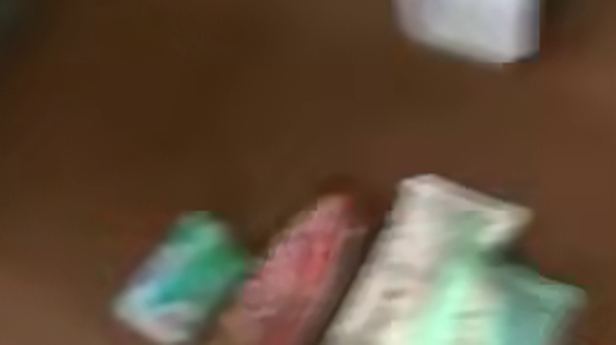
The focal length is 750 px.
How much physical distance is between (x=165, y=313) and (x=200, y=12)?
27.4 centimetres

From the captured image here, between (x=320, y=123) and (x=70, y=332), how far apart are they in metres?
0.227

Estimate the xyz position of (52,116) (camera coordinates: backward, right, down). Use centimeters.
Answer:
(-63.9, -20.7, -4.5)

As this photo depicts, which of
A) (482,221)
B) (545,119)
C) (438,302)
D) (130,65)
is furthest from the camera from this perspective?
(130,65)

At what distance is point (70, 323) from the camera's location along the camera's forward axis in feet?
1.763

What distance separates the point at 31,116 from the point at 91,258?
0.155m

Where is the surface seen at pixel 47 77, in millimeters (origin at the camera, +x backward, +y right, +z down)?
(-663, -218, -80)

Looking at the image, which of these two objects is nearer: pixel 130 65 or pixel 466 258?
pixel 466 258

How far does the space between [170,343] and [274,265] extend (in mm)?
88

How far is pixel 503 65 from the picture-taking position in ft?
1.772

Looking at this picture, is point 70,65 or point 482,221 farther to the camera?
point 70,65

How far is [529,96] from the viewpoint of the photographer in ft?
1.714

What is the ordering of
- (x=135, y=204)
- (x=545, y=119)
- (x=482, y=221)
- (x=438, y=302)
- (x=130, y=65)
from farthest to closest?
(x=130, y=65), (x=135, y=204), (x=545, y=119), (x=482, y=221), (x=438, y=302)

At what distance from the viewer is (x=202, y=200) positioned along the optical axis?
0.557m

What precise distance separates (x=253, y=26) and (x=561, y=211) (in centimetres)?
29.6

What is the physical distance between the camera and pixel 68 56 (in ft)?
2.196

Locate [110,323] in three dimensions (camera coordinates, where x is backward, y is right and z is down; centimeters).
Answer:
(-52.8, -13.3, 10.3)

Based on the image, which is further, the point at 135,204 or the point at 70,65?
the point at 70,65

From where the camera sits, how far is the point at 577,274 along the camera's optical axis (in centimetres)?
45.1

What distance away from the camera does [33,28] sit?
0.698 meters

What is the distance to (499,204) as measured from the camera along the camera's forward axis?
48.7 cm

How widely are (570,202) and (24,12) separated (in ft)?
1.690

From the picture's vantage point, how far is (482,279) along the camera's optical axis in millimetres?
438
